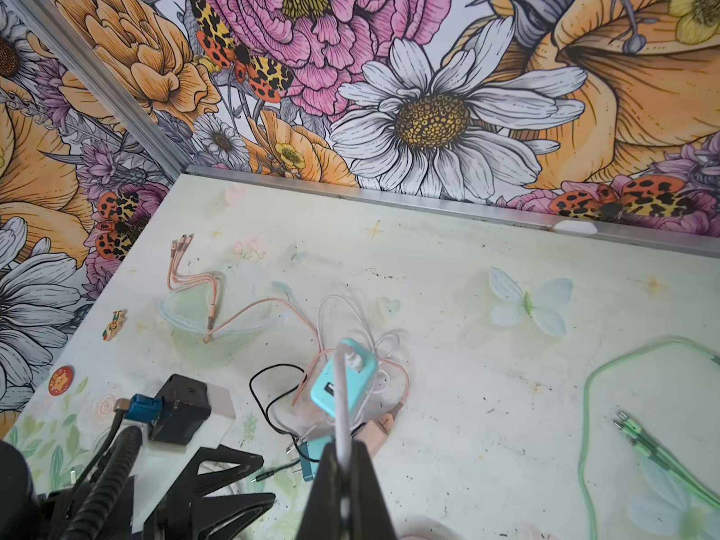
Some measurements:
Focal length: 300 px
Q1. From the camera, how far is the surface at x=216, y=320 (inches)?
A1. 20.2 inches.

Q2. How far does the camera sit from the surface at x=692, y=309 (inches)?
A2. 15.0 inches.

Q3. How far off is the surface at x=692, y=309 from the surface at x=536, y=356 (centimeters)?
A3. 18.4 centimeters.

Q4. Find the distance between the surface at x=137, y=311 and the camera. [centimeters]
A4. 56.1 centimeters.

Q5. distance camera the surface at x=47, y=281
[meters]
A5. 0.566 meters.

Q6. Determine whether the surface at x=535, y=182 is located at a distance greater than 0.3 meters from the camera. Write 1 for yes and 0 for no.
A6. 1

